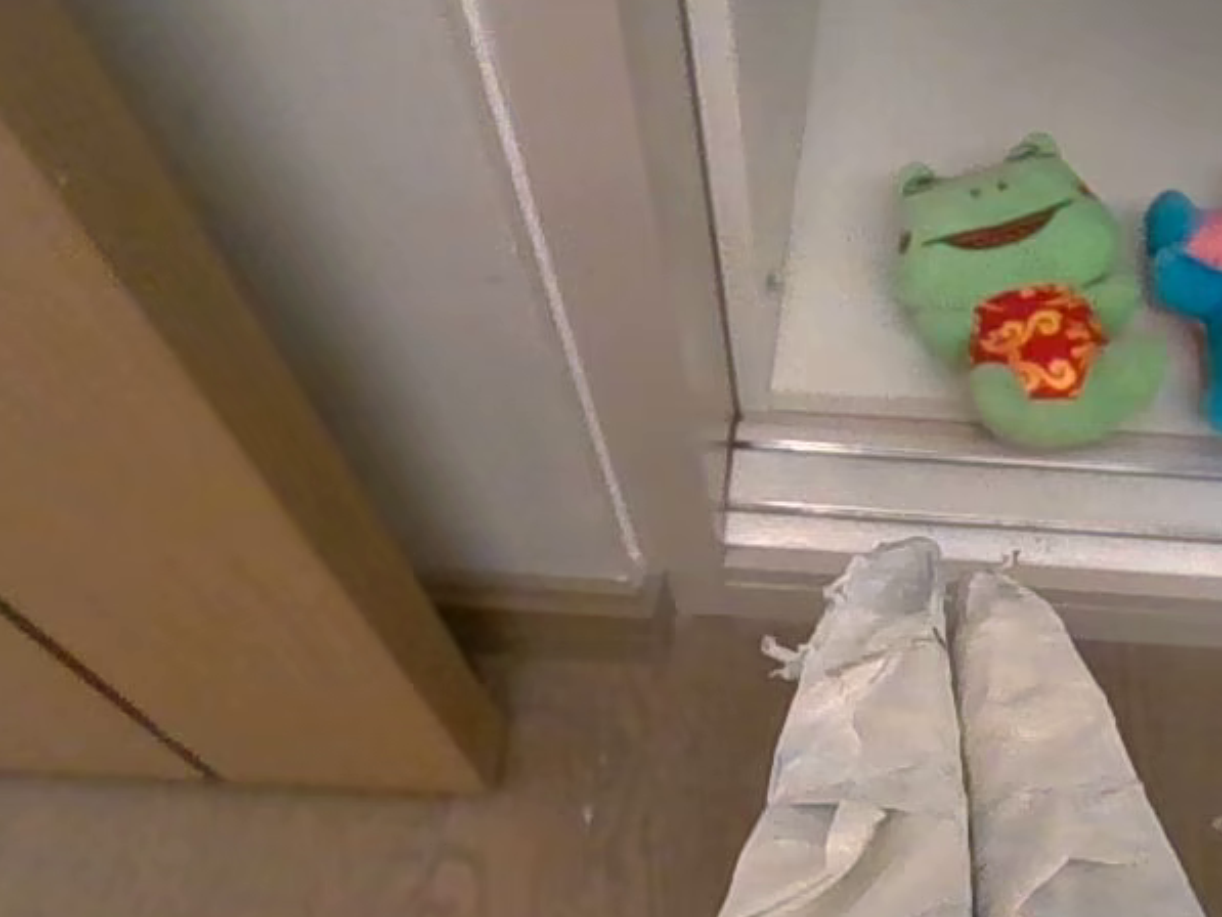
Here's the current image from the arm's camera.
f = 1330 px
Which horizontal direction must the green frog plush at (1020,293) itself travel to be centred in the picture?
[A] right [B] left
B
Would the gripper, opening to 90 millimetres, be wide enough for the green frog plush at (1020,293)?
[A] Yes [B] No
B
